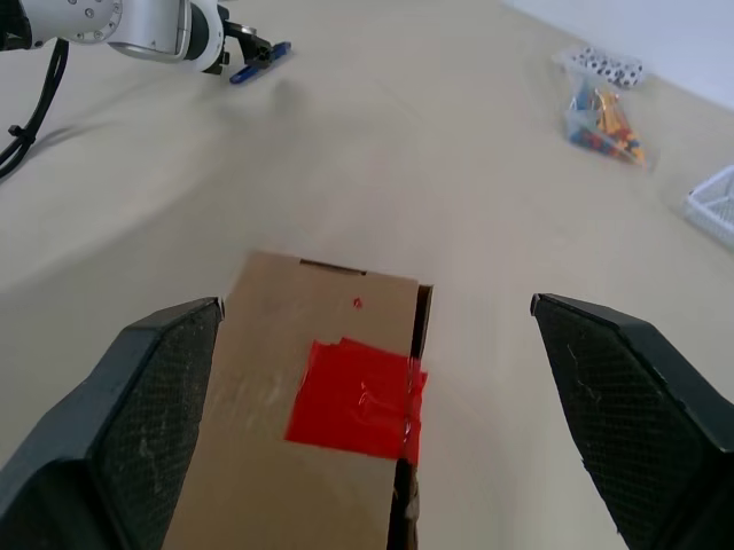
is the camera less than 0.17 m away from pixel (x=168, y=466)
yes
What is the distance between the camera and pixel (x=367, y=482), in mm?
roughly 160 mm
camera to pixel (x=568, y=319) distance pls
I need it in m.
roughly 0.088 m
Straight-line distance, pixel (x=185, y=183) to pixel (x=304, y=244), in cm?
roughly 12.4 cm
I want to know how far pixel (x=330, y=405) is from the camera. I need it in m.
roughly 0.180 m
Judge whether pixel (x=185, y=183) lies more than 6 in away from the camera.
yes
